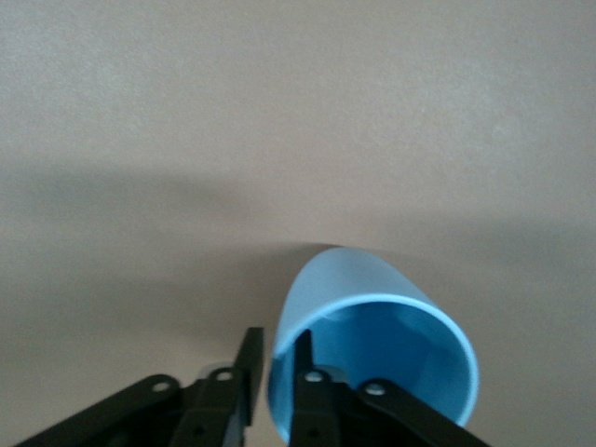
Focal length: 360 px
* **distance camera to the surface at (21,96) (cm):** 19.8
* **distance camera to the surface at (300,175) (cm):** 20.9
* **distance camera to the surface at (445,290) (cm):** 22.4
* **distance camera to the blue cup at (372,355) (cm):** 19.4
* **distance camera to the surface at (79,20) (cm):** 18.9
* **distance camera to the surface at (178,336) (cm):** 22.9
